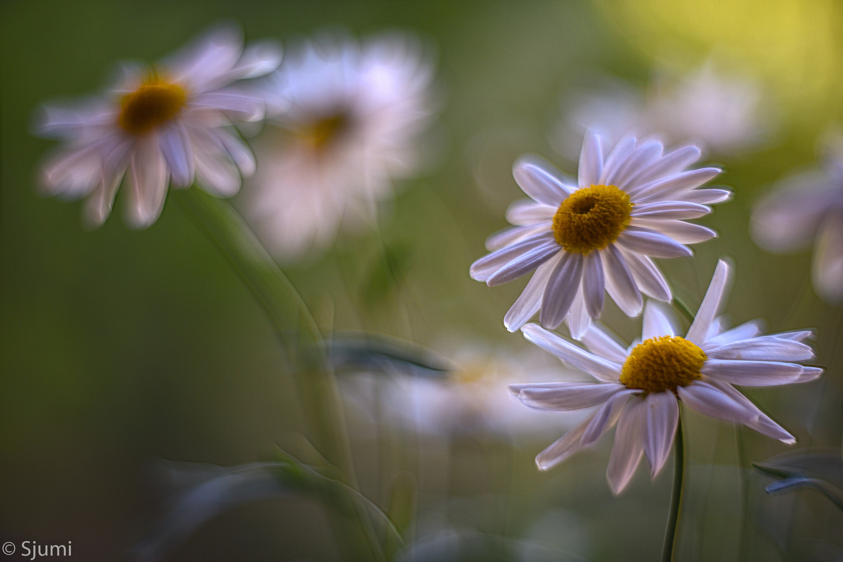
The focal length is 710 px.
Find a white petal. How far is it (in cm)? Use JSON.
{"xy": [570, 395], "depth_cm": 10.2}
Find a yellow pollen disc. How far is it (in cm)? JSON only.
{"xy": [662, 364], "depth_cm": 10.3}
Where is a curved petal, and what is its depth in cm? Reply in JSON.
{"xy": [572, 354], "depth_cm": 10.6}
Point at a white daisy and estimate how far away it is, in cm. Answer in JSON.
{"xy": [664, 382], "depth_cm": 10.2}
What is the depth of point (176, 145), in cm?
14.4
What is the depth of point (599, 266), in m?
0.109
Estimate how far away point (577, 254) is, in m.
0.111
